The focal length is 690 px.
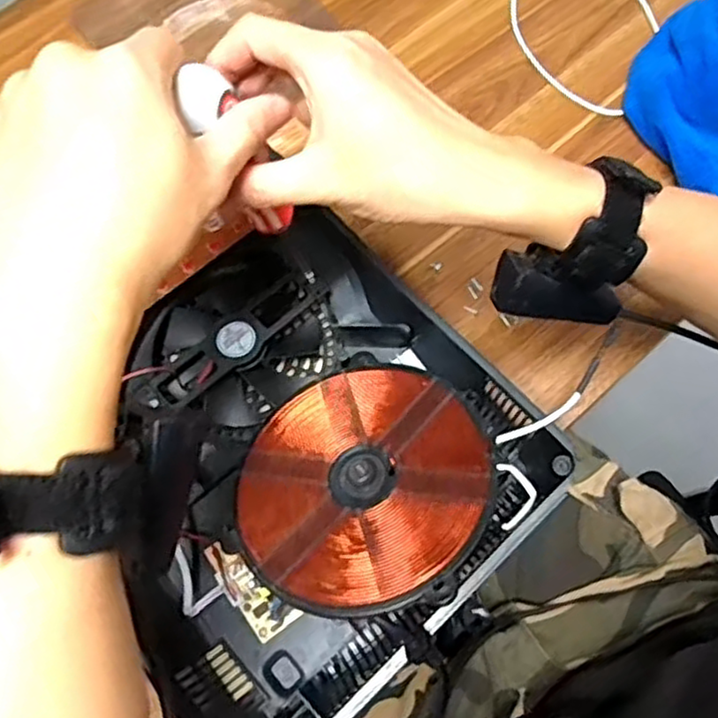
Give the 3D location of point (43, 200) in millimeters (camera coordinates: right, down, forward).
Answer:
(-106, -54, 261)

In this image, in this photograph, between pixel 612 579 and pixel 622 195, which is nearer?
pixel 622 195

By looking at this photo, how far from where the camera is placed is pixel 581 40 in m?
0.58

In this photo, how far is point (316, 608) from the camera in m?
0.38

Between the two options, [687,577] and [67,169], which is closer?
[67,169]

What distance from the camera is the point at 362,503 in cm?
41.3

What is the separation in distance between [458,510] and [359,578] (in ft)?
0.22

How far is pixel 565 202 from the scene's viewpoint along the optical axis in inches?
12.08

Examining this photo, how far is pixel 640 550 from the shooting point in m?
0.59

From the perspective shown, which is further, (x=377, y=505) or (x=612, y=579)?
(x=612, y=579)

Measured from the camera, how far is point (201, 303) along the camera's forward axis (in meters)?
0.51

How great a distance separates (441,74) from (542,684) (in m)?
0.54

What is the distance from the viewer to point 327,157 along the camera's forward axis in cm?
32.2

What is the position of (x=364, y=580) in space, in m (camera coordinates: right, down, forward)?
(0.005, 0.123, 0.384)

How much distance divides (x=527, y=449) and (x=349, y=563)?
0.475 ft

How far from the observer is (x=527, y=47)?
1.917ft

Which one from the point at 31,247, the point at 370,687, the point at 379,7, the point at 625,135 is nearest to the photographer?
the point at 31,247

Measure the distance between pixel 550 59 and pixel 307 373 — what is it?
1.140 ft

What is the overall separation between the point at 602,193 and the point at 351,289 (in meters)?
0.23

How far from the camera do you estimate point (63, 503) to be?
0.25 metres

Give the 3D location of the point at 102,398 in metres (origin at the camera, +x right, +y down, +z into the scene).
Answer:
(-0.088, 0.014, 0.263)

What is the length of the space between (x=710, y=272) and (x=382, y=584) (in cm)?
23.9

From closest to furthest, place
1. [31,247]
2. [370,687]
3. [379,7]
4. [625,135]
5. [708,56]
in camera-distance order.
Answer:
[31,247] → [370,687] → [708,56] → [625,135] → [379,7]
